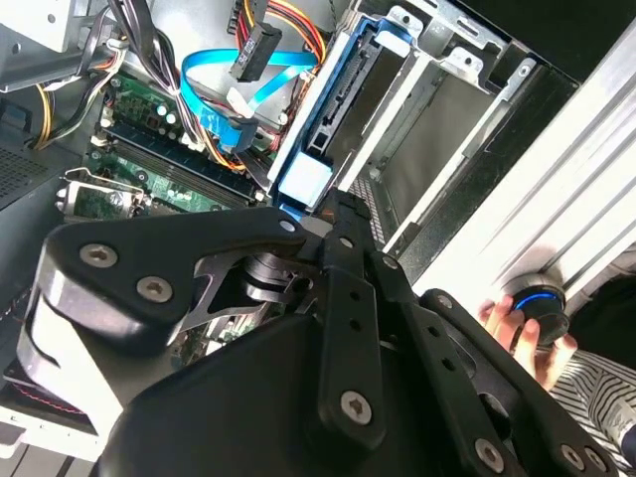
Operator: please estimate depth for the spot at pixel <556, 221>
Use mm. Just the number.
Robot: 410
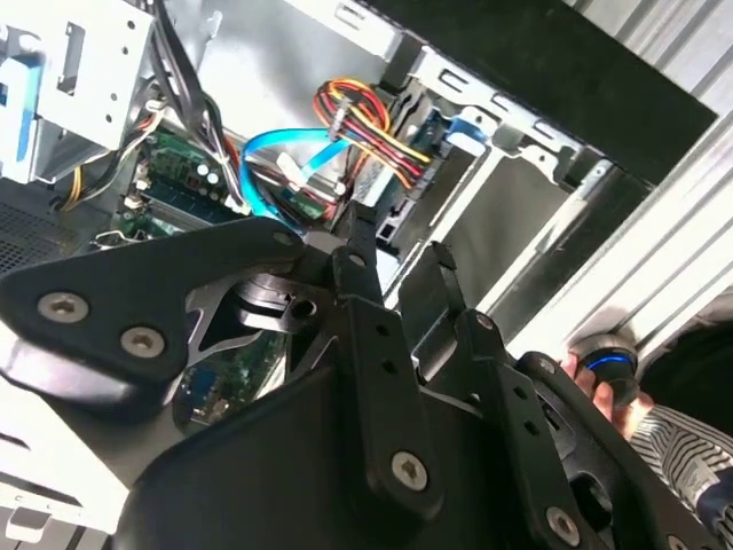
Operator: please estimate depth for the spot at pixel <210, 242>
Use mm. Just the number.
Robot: 94
